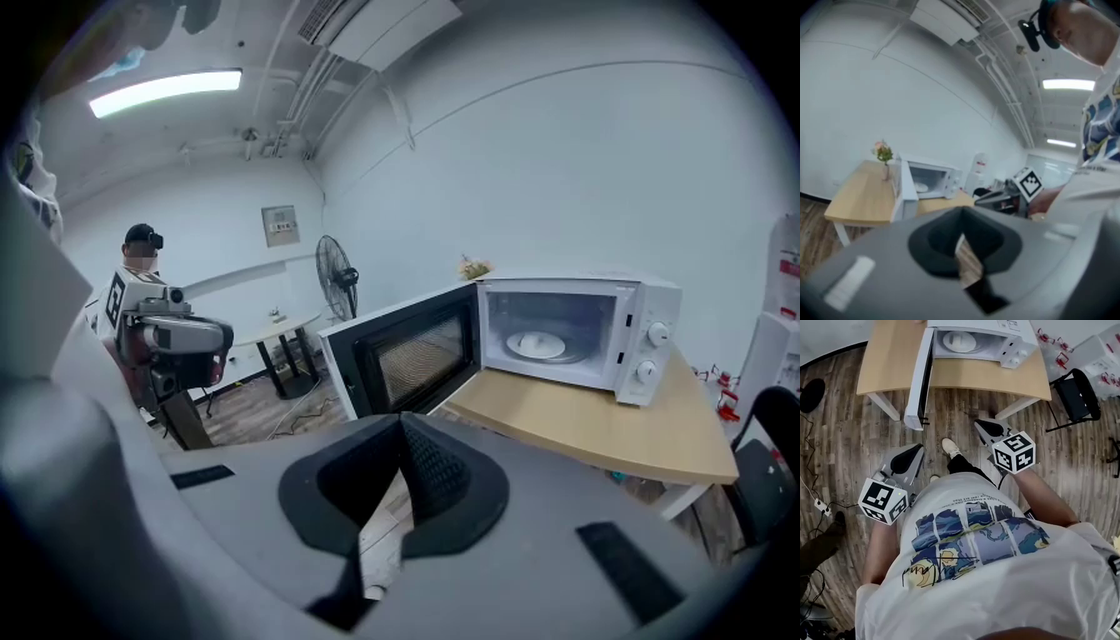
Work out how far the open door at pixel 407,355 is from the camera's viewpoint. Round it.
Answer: Around 1 ft.
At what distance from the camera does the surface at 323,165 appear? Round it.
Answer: Around 7 ft.
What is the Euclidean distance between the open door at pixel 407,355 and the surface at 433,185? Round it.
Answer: Around 5 ft.
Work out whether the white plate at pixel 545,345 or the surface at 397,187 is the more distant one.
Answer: The surface at 397,187.
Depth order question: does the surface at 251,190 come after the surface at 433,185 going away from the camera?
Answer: Yes.
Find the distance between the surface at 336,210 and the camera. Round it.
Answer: Around 8 ft.
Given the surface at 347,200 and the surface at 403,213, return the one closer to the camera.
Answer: The surface at 403,213.
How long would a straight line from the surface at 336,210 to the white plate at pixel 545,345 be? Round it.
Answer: Around 9 ft.
